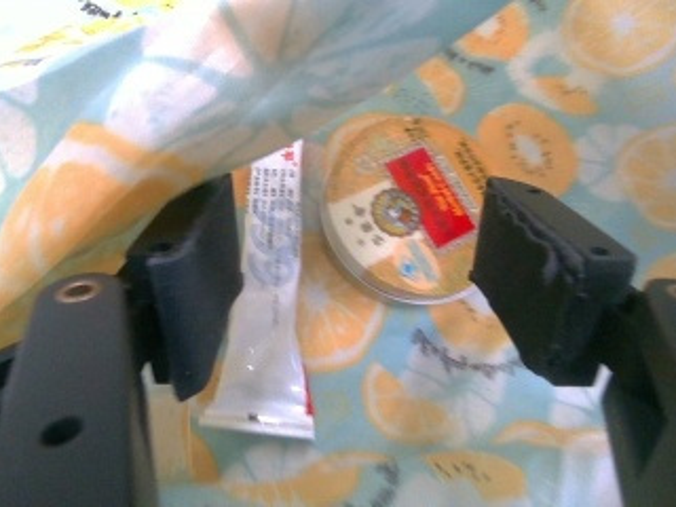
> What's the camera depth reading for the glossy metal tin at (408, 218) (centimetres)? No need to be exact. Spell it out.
sixteen centimetres
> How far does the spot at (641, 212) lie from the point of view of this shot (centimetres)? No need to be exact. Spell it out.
twenty centimetres
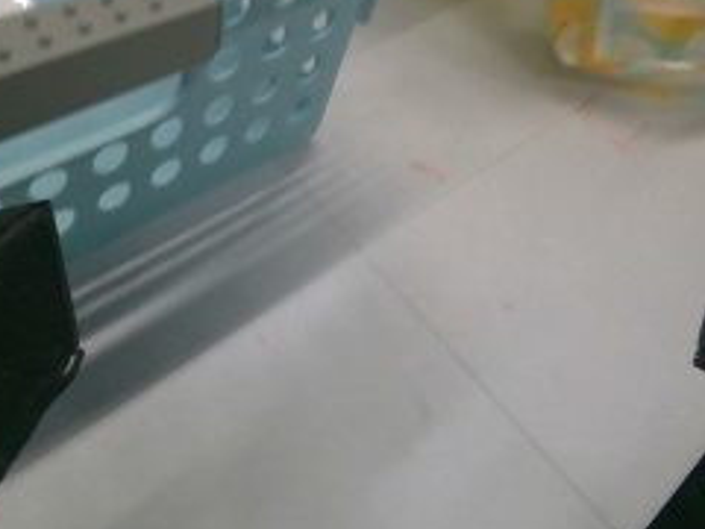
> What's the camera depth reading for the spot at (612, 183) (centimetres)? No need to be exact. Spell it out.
twenty-three centimetres
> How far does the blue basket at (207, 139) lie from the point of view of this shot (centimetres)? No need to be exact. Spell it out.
sixteen centimetres
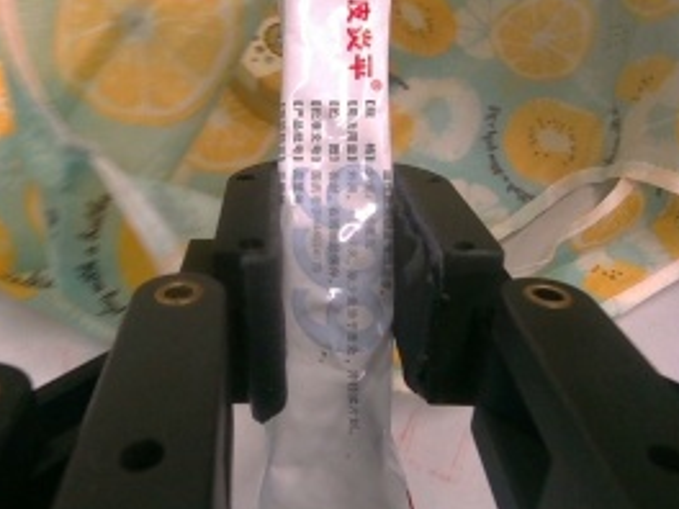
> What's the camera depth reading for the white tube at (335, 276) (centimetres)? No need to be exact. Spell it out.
ten centimetres
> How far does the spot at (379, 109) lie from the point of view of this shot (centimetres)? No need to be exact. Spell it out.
eleven centimetres
